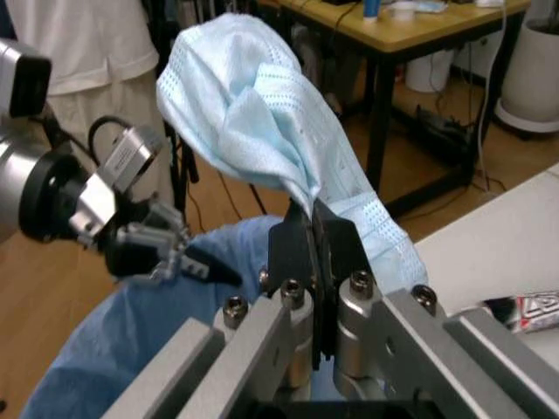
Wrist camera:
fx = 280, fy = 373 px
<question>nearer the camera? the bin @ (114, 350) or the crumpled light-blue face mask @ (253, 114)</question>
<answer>the crumpled light-blue face mask</answer>
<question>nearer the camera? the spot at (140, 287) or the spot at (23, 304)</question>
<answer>the spot at (140, 287)</answer>
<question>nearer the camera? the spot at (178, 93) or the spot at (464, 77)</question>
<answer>the spot at (178, 93)</answer>
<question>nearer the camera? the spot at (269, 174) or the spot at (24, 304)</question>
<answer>the spot at (269, 174)</answer>
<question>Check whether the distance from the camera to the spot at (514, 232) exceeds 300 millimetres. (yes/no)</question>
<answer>yes</answer>
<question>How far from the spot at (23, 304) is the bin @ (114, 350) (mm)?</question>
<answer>1549 millimetres</answer>
